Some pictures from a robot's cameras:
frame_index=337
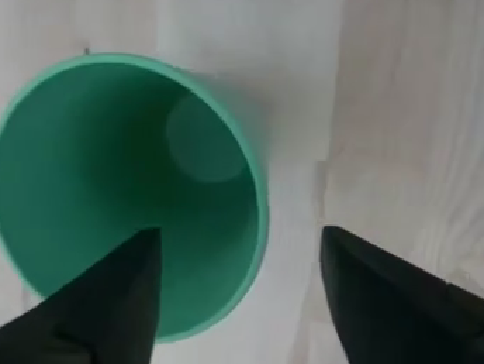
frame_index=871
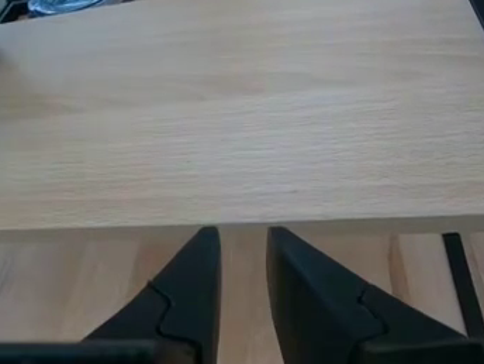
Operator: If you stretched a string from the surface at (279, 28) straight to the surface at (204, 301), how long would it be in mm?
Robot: 222
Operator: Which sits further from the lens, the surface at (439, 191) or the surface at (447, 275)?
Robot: surface at (447, 275)
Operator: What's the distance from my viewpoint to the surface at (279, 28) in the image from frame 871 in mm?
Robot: 262
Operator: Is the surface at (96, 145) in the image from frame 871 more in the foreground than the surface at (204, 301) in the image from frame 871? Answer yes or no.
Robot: no
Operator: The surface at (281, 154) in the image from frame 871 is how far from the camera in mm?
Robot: 201
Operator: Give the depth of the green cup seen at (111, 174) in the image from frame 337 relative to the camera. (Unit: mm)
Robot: 181
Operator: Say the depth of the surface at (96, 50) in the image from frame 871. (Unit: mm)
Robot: 285
